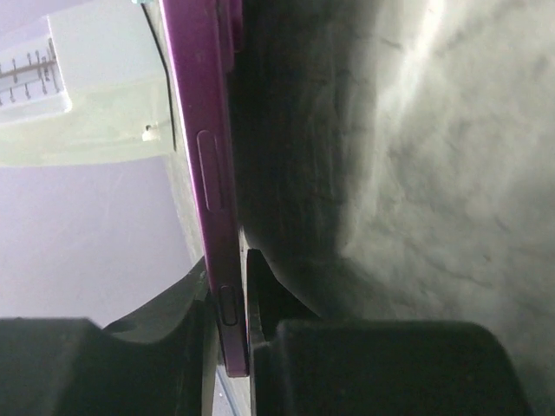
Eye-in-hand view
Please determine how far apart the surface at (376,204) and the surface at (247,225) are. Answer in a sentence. Measured in 3D, the distance from the surface at (376,204) to the surface at (247,225) is 10.0 centimeters.
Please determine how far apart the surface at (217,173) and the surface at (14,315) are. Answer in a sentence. Measured in 3D, the distance from the surface at (217,173) to the surface at (14,315) is 58.1 centimeters.
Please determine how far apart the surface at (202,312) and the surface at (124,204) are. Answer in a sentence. Measured in 3D, the distance from the surface at (202,312) to the surface at (124,204) is 47.6 centimeters.
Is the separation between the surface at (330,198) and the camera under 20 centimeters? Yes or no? yes
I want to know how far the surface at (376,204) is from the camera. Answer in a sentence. From the viewpoint of this photo, the surface at (376,204) is 7.0 centimeters away.
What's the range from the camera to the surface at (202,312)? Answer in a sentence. The surface at (202,312) has a depth from the camera of 8.7 centimeters.
